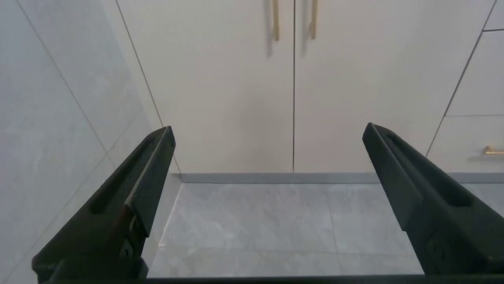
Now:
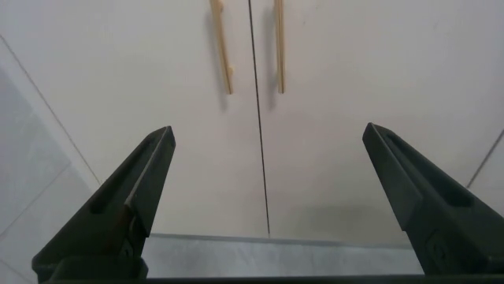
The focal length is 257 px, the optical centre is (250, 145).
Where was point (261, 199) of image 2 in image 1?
[290, 134]
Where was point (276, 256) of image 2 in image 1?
[297, 192]
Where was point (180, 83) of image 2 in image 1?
[243, 35]
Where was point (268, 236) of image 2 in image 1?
[292, 171]
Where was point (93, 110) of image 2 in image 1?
[176, 58]
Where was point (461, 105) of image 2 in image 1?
[432, 47]
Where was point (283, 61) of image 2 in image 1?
[315, 16]
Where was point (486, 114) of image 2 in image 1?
[448, 54]
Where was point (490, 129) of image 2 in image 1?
[452, 66]
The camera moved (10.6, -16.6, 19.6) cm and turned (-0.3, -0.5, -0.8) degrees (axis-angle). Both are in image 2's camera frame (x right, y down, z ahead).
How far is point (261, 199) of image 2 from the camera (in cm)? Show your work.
In image 1: (290, 134)
Lens distortion: small
With the camera's turn undone = (290, 134) rotated by (0.3, 0.5, 0.8) degrees = (292, 133)
Disparity in y = 133 - 199 = -66 px
Pixels from centre = 133 - 145 = -12 px
Depth = (focal length × move down - pixels from centre × move ahead) / disparity = (257 × (-16.6) - (-12) × 19.6) / (-66) = (-4266.2 - (-235.2)) / (-66) = -4031 / (-66) = 61.1 cm
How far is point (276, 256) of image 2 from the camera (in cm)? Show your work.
In image 1: (297, 192)
Lens distortion: small
With the camera's turn undone = (297, 192) rotated by (0.3, 0.5, 0.8) degrees = (299, 191)
Disparity in y = 191 - 256 = -65 px
Pixels from centre = 191 - 145 = 46 px
Depth = (focal length × move down - pixels from centre × move ahead) / disparity = (257 × (-16.6) - 46 × 19.6) / (-65) = (-4266.2 - 901.6) / (-65) = -5167.8 / (-65) = 79.5 cm
